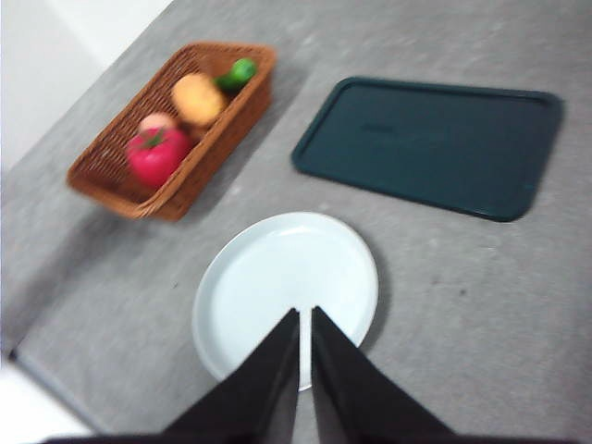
If the image is split into two equal columns numbered 0 and 1 from the right, which holds the dark tray at (459, 148), column 0 or column 1?
Answer:
Column 0.
Would lifting the dark tray at (459, 148) straight up in the picture leave it on the left side of the image?
Answer:
No.
